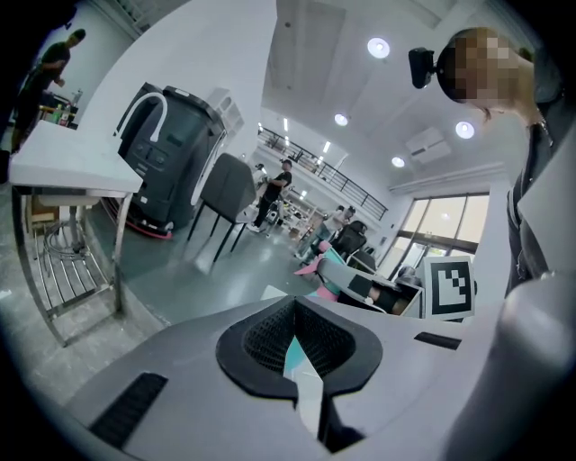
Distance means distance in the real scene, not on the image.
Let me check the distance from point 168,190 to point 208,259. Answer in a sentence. The direct distance between point 168,190 and point 208,259 works out to 24.4 inches.
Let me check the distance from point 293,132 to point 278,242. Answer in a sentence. The direct distance between point 293,132 and point 278,242 works out to 212.1 inches.
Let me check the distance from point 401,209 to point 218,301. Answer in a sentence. The direct distance between point 401,209 and point 218,301 works out to 262.8 inches.
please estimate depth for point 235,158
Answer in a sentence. From where the picture was taken, point 235,158 is about 33.0 inches away.
